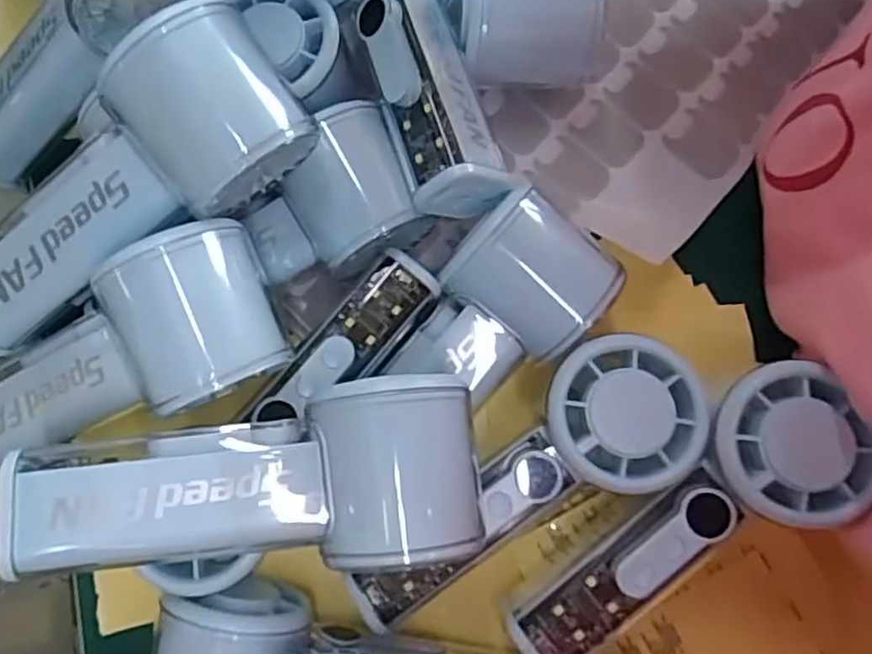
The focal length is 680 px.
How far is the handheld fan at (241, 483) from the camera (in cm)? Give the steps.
Edge pixels: (0, 492), (477, 471)
Actual size: about 17.0 cm
Size in the image = sqrt((477 - 0)^2 + (492 - 471)^2) = 477 px
Depth = focal length * actual size / size in the image = 680 * 17.0 / 477 = 24.2 cm
